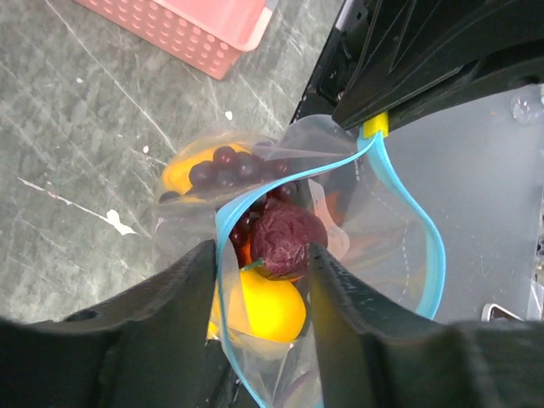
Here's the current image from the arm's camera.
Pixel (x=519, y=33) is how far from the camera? Approximately 11.5 cm
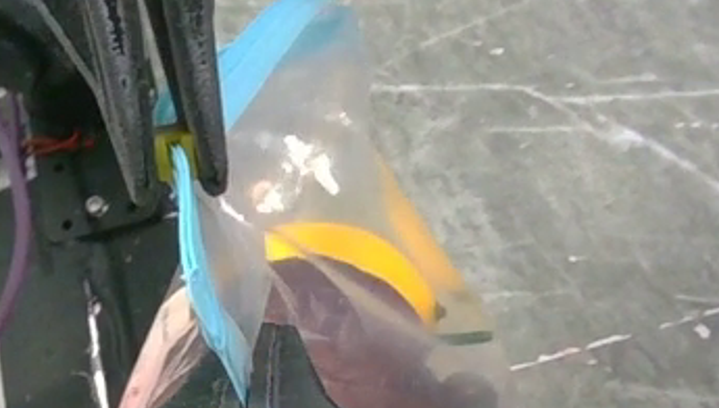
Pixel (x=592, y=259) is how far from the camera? Approximately 50.9 cm
